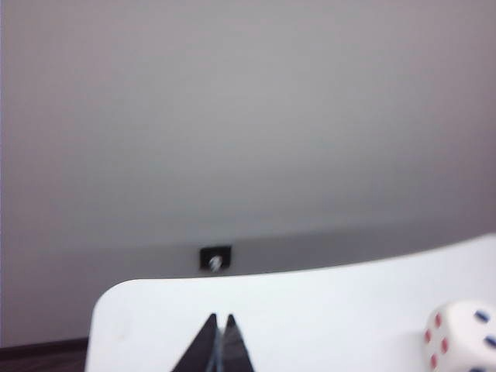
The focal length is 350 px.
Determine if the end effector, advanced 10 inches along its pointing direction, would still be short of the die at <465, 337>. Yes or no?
no
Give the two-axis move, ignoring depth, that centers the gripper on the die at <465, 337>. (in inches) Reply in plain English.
Go 9.0 inches to the right and 9.4 inches down.
